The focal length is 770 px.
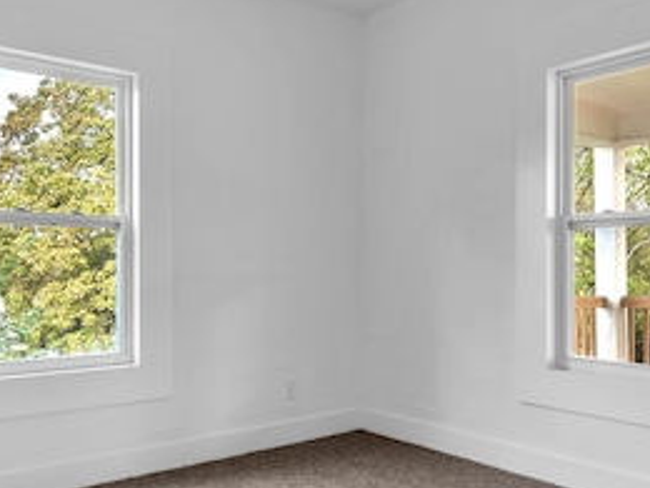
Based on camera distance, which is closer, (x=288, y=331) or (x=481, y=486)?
(x=481, y=486)

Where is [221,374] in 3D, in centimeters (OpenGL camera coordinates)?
(-55, -70, -409)

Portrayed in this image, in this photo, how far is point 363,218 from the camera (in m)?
4.70

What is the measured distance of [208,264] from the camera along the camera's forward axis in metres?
4.06

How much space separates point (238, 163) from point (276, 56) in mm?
668

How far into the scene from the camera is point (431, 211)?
167 inches

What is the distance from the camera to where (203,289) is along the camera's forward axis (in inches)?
159

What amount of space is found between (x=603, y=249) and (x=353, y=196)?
64.3 inches

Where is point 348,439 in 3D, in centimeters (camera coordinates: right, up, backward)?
(14, -113, -439)

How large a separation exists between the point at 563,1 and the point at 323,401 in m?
2.49

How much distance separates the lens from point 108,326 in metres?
3.79

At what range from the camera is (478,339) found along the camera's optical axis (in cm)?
395

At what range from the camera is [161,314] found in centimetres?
385

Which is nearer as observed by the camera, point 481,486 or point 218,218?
point 481,486

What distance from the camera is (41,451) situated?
136 inches

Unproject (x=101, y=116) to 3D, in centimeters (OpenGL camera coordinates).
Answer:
(-106, 60, -381)

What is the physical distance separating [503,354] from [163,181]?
74.7 inches

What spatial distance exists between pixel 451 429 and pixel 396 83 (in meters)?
1.98

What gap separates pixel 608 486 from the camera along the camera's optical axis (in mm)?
3261

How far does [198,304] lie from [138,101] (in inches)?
41.0
